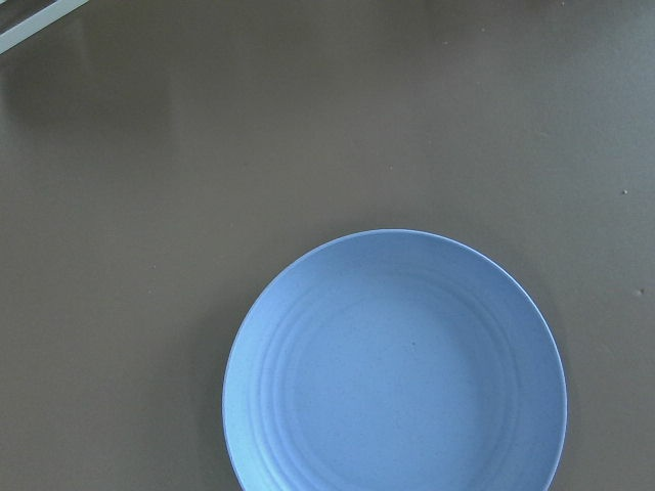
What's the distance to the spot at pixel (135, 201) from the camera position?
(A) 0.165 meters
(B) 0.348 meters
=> B
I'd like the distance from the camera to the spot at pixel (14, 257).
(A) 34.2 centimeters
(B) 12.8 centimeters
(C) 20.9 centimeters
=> A
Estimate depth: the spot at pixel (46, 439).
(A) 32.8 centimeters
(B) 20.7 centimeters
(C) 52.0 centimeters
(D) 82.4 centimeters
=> A
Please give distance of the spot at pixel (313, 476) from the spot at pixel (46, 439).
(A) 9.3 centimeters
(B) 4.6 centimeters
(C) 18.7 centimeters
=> C
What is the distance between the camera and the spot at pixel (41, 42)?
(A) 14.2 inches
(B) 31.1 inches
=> A
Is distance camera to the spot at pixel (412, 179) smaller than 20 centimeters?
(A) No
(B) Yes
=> A
